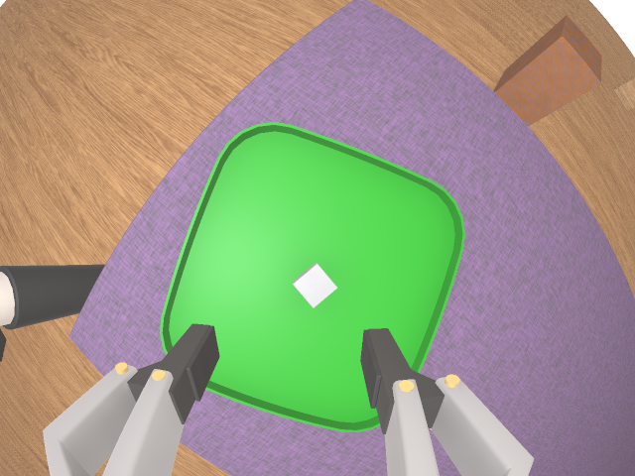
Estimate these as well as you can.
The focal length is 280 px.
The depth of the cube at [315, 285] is 23.3 cm.
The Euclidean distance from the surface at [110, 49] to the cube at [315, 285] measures 160.9 cm.
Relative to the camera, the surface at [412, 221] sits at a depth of 27.0 cm.
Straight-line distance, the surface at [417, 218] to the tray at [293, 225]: 12.2 cm.
